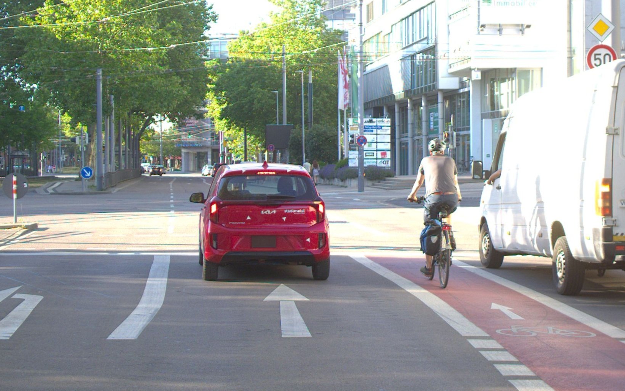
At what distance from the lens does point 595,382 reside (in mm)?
9032

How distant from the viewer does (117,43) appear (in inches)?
2850

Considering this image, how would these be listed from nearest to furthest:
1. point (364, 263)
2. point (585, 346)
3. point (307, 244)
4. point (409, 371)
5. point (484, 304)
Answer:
point (409, 371), point (585, 346), point (484, 304), point (307, 244), point (364, 263)

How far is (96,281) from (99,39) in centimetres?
5858

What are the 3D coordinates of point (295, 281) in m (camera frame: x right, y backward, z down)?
(-0.22, -16.56, 1.07)

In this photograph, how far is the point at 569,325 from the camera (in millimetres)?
12538

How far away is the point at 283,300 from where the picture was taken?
1438 cm

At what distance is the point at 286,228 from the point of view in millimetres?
16252

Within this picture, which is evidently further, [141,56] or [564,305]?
[141,56]

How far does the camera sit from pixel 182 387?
8836 mm

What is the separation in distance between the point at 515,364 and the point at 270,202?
6807 millimetres

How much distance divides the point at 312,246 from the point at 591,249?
3.65 metres

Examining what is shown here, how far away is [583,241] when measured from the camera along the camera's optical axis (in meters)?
14.6

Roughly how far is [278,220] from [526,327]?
4776 millimetres

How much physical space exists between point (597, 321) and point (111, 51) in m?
65.4

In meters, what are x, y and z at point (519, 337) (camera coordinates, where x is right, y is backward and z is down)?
(1.83, -11.55, 1.24)

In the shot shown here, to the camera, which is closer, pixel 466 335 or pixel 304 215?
pixel 466 335

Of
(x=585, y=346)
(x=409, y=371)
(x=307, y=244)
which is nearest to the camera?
(x=409, y=371)

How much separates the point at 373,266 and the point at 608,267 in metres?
4.99

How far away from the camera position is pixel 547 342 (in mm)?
11271

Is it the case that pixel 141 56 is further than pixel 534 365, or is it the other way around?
pixel 141 56

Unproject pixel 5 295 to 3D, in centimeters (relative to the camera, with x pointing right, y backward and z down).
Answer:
(-342, -1467, 111)

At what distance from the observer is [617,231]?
1365cm
